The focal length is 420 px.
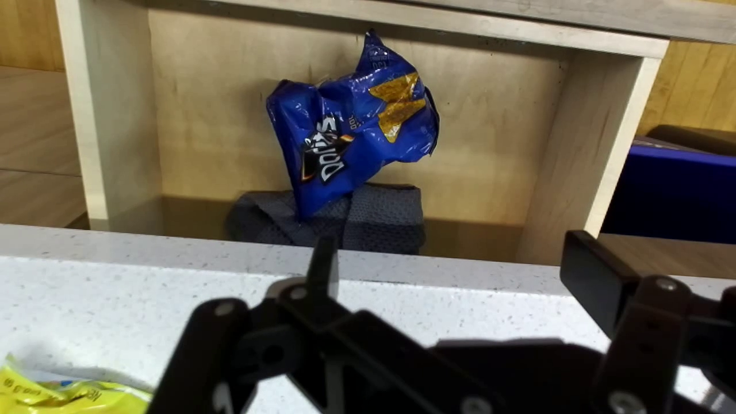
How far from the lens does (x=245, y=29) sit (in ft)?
1.102

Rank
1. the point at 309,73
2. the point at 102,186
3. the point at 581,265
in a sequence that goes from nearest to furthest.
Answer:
the point at 581,265
the point at 102,186
the point at 309,73

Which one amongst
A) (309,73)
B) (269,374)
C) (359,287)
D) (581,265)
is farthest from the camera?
(309,73)

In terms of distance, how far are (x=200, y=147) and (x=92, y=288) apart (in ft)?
0.544

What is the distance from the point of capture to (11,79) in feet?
2.521

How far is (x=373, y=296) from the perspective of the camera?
0.249m

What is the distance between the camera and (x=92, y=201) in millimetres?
294

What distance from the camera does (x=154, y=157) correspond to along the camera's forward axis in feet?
1.197

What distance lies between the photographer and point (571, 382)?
8.6 centimetres

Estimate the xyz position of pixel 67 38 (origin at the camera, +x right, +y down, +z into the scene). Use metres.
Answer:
(-0.185, -0.103, 0.257)

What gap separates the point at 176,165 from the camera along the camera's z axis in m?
0.376

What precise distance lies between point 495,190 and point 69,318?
33.5cm

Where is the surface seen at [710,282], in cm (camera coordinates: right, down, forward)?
(23.1, 5.1, 28.8)

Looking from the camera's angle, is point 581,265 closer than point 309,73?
Yes

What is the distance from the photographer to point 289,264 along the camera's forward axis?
24.9cm

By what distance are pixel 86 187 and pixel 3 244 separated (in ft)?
0.213

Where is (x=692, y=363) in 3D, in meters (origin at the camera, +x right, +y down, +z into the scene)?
(0.087, 0.042, 0.115)

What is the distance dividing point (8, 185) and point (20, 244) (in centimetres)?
18.3

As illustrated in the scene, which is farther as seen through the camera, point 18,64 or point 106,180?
point 18,64

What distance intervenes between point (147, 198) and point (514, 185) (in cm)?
32.3

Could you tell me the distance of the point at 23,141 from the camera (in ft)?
1.538

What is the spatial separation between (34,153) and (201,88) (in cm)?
23.4
